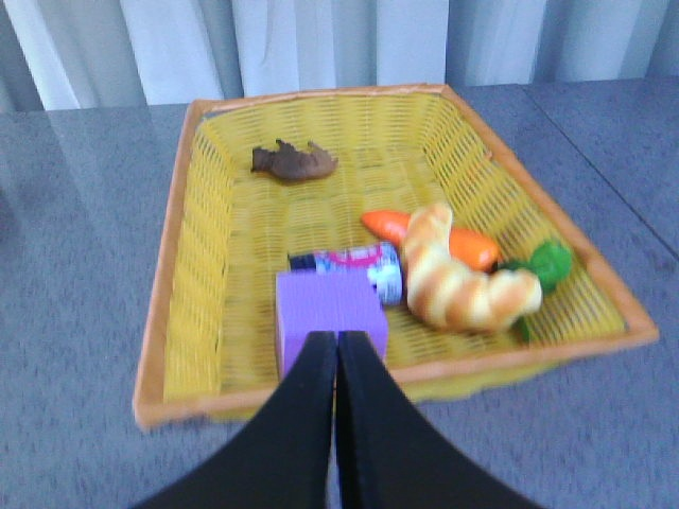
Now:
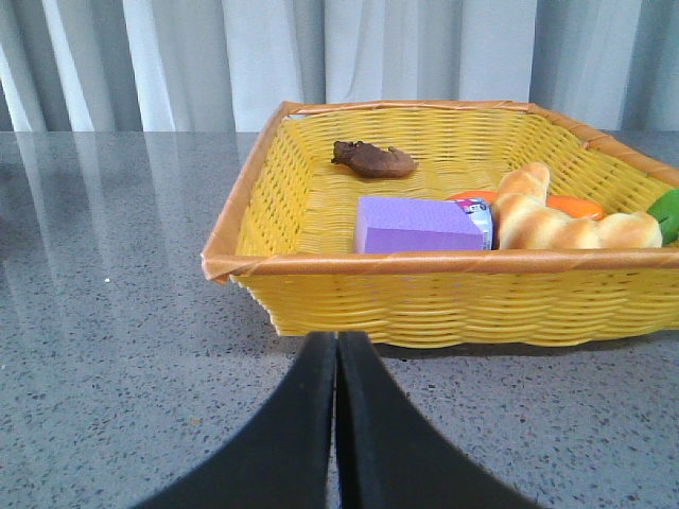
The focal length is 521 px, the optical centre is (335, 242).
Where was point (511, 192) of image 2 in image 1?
[418, 238]
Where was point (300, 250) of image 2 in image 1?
[229, 295]
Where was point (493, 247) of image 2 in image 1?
[403, 299]
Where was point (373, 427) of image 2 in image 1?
on the gripper
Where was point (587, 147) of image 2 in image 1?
[491, 158]
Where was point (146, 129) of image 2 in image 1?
[48, 108]
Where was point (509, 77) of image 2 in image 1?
[425, 38]
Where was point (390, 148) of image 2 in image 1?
[310, 145]
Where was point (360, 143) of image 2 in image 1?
[278, 146]
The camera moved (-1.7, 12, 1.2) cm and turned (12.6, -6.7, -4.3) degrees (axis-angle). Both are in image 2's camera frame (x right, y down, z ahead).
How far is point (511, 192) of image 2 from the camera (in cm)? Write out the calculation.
Match in image 1: (418, 238)
Lens distortion: small
With the camera's turn undone = (418, 238) rotated by (-12.6, 6.7, 4.3) degrees = (481, 365)
Shift in y = 365 - 192 = 173 px
Pixels from centre = 365 - 242 = 123 px
Depth = (focal length × move down - pixels from centre × move ahead) / shift = (521 × 12 - 123 × 1.2) / 173 = (6252 - 147.6) / 173 = 6104.4 / 173 = 35.3 cm
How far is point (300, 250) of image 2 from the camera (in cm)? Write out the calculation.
Match in image 1: (229, 295)
Lens distortion: small
With the camera's turn undone = (229, 295) rotated by (-12.6, 6.7, 4.3) degrees = (280, 407)
Shift in y = 407 - 250 = 157 px
Pixels from centre = 407 - 242 = 165 px
Depth = (focal length × move down - pixels from centre × move ahead) / shift = (521 × 12 - 165 × 1.2) / 157 = (6252 - 198) / 157 = 6054 / 157 = 38.6 cm
